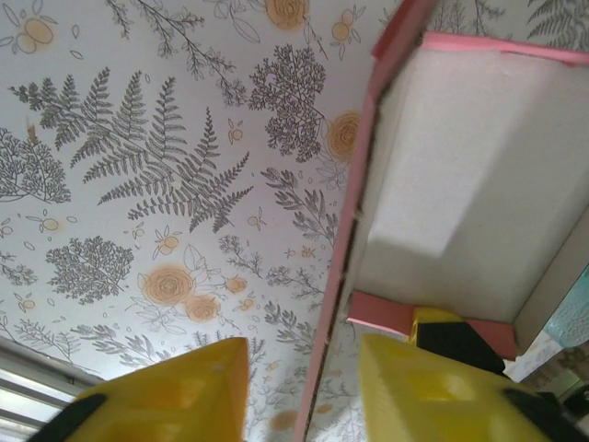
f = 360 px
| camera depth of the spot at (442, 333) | 247mm |
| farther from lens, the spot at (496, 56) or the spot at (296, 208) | the spot at (296, 208) |
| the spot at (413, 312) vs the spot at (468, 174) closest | the spot at (468, 174) |
